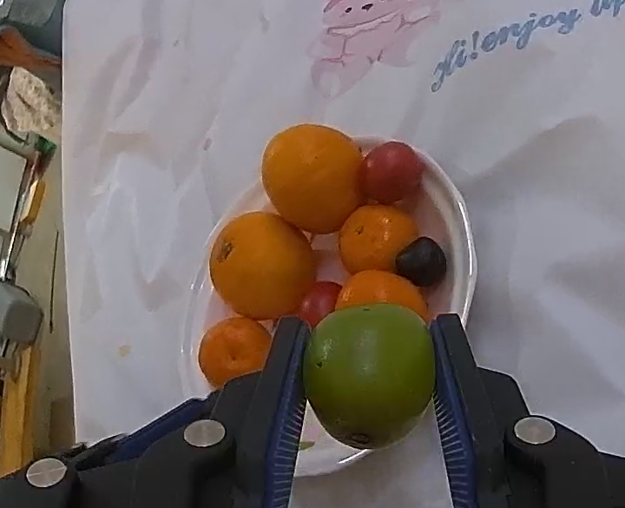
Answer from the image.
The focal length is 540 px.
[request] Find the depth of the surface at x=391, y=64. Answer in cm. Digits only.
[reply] 33
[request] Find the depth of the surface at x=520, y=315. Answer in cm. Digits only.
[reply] 21
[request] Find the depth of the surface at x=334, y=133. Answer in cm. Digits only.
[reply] 28
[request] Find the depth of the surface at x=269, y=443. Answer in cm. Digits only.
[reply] 8
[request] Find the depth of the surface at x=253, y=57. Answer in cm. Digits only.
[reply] 43
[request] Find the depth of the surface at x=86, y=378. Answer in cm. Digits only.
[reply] 40
